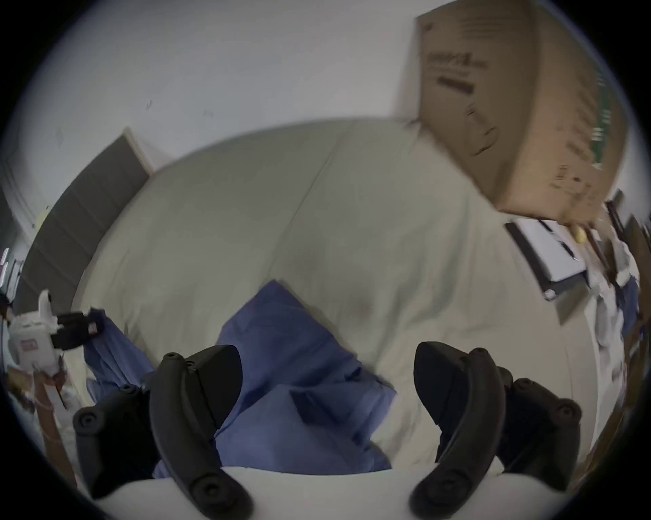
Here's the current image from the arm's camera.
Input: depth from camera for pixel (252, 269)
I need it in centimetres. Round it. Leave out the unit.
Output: 25
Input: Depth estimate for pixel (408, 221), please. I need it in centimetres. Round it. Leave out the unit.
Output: 27
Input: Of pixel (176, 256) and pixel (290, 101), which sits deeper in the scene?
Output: pixel (290, 101)
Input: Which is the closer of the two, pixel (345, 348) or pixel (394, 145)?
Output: pixel (345, 348)
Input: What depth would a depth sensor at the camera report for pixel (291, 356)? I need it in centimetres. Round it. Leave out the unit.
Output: 18
